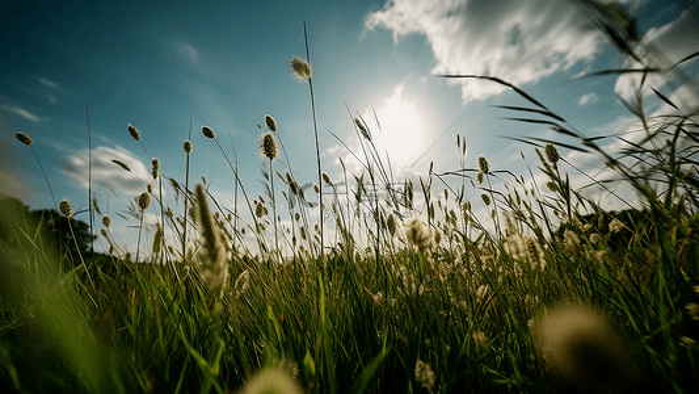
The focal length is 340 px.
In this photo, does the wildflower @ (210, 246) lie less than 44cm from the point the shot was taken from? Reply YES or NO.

YES

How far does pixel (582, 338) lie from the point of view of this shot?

27.0cm

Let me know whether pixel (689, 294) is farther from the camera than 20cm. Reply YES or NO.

YES

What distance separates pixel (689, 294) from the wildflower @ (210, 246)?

36.8cm

